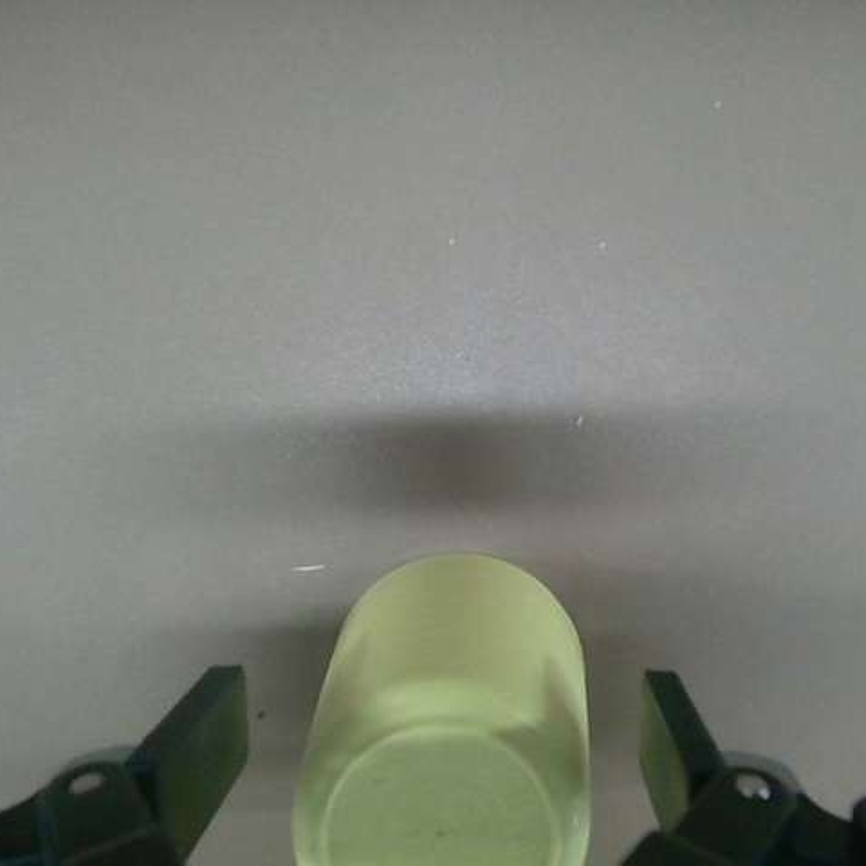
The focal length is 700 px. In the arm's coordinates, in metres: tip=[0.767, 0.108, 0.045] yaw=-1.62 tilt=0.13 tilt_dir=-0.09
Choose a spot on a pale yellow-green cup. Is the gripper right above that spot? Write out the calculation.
Pale yellow-green cup: at (446, 756)
Spot straight below the gripper: (451, 689)
Error right in the image ~ 0.001 m
Error up in the image ~ 0.000 m
Image right, in the arm's axes = (cos(yaw), sin(yaw)) = (cos(-1.62), sin(-1.62)) = (-0.049, -0.999)
Image up, in the arm's axes = (-sin(yaw), cos(yaw)) = (0.999, -0.049)
Move = error right * image right + error up * image up = 0.001 * (-0.049, -0.999) + 0.000 * (0.999, -0.049) = (0.000, -0.001) m
New position = tip + move = (0.767, 0.108) + (0.000, -0.001) = (0.767, 0.107) m
Distance to move = sqrt(0.000**2 + (-0.001)**2) = 0.001 m
Lined up (within 0.02 m)? 0.001 < 0.02, so yes
